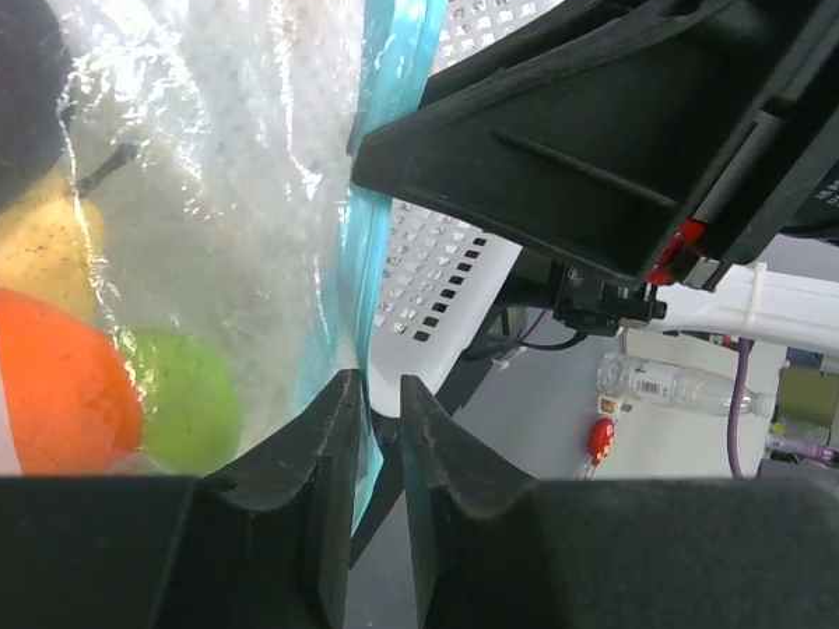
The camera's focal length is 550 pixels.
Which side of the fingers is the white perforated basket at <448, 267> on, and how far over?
3.8 centimeters right.
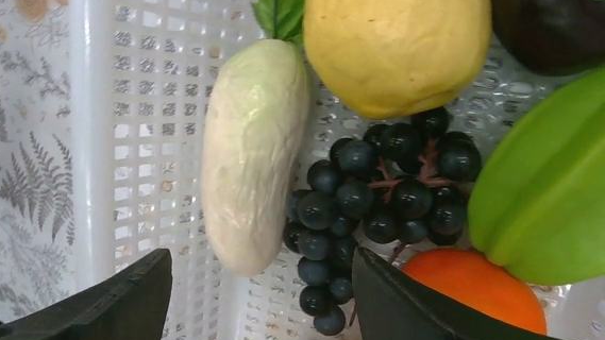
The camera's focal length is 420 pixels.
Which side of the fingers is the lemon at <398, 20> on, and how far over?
4.8 centimeters right.
